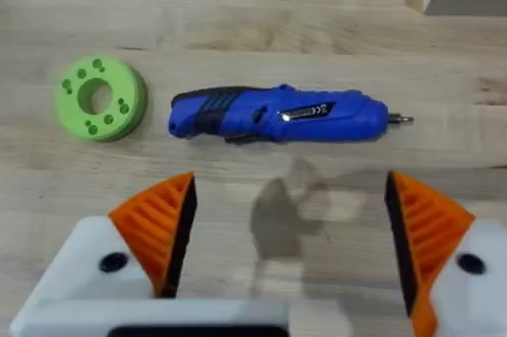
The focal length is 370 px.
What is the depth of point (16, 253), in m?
0.388
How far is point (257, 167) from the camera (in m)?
0.371
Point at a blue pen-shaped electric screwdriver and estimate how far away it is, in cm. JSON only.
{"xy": [245, 114], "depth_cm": 33.8}
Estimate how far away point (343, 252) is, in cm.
35.4
